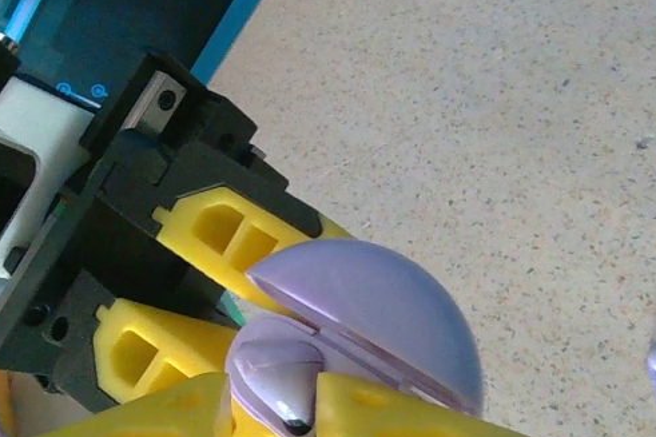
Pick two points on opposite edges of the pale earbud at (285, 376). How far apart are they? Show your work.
Physical span ≈ 1.4 cm
Edge pixels: (261, 400), (316, 349)
Span in the image = √((316 − 261)² + (400 − 349)²) = 75 px
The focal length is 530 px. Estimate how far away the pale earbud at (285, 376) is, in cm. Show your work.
Distance = focal length × physical span / span in the image = 530 × 1.4 / 75 = 9.9 cm
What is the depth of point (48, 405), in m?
0.691
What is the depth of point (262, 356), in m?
0.099
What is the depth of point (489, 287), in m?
0.329
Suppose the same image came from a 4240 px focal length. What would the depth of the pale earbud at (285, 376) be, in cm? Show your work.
Distance = focal length × physical span / span in the image = 4240 × 1.4 / 75 = 79.1 cm
